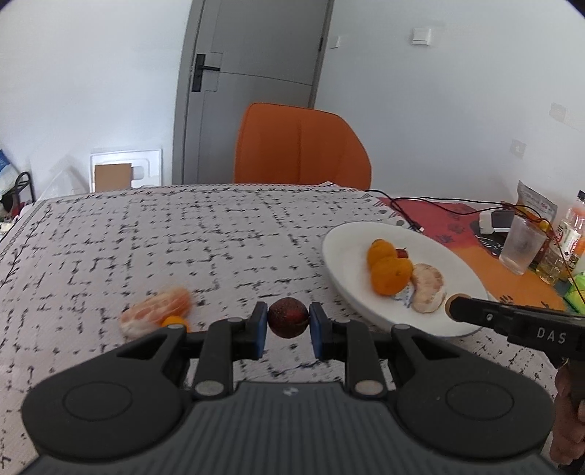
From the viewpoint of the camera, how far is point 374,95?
3.783 feet

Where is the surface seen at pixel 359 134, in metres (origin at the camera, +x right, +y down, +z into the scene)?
(0.359, -0.568, 1.302)

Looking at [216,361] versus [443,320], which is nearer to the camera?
[216,361]

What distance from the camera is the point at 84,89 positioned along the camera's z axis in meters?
1.02

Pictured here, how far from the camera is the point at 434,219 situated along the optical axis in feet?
1.83

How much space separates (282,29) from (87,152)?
139.9 cm

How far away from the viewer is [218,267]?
0.28 m

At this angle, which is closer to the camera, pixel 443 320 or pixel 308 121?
pixel 443 320

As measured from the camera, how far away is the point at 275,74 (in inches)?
57.15

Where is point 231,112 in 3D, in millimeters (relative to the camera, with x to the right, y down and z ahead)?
(-353, -796, 1483)

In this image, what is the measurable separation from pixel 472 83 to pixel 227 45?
1.30 m

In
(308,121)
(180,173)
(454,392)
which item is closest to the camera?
(454,392)

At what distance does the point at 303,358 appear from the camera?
20.1 cm

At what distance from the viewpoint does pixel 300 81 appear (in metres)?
1.54

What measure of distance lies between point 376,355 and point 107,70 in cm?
174.4

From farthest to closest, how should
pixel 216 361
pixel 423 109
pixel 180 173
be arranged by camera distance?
pixel 180 173 > pixel 423 109 > pixel 216 361

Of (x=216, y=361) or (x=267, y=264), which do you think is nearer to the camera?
(x=216, y=361)

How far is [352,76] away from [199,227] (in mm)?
1380

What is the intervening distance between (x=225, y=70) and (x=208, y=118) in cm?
31.4

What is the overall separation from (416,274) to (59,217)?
508 millimetres

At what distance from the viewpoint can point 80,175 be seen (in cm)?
126.3

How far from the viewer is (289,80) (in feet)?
4.94

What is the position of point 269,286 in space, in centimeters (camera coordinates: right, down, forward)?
(-2.1, 4.2, 26.9)
